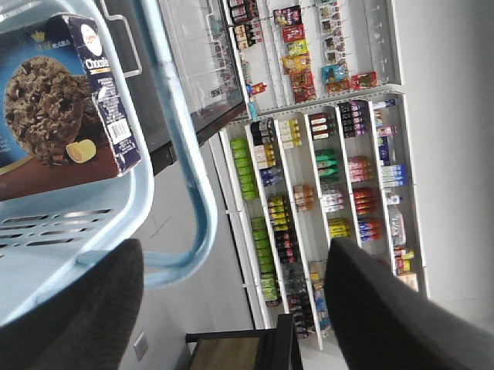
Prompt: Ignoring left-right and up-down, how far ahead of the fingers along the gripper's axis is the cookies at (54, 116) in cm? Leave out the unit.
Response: 18.0

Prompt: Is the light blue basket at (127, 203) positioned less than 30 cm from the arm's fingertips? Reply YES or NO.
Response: YES.

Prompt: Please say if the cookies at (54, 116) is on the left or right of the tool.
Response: left

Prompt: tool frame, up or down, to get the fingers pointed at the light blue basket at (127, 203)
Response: down

